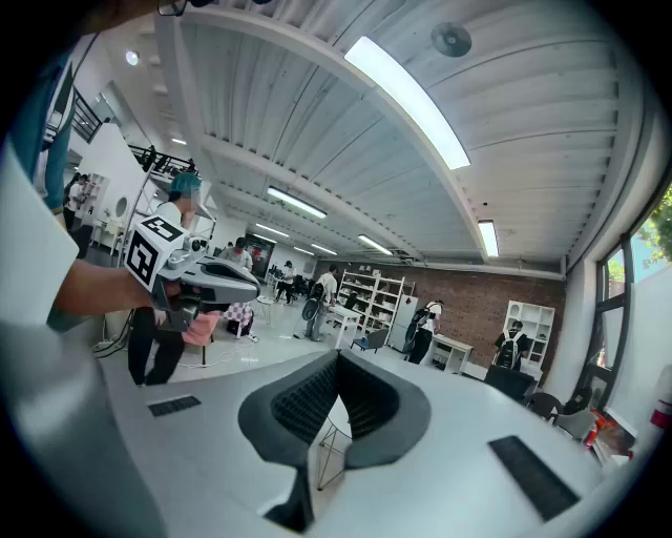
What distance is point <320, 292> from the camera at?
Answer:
341.2 cm
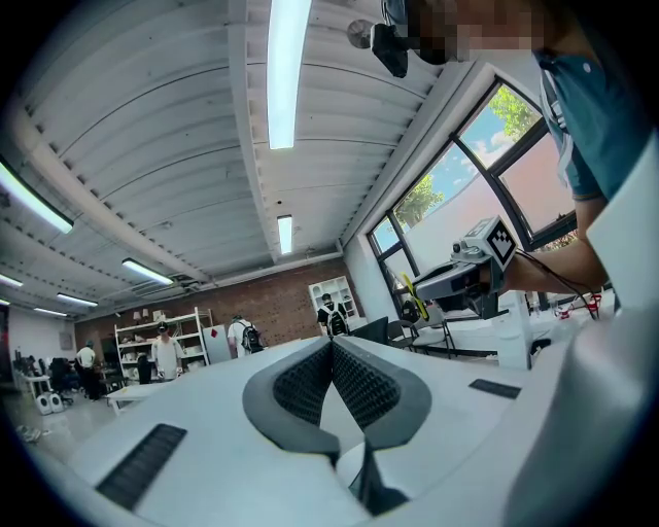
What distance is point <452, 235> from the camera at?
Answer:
202.0 cm
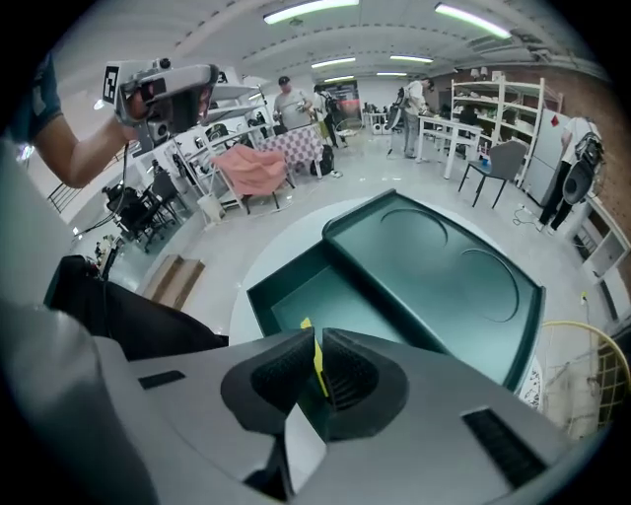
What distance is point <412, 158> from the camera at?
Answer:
241.1 cm
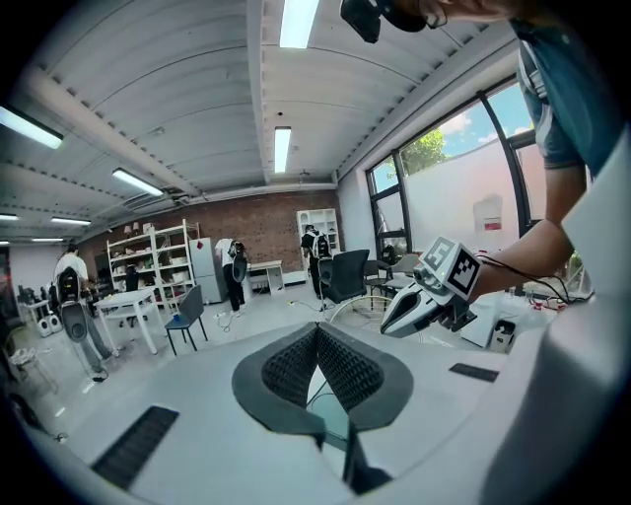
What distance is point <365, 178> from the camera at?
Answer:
340.6 cm
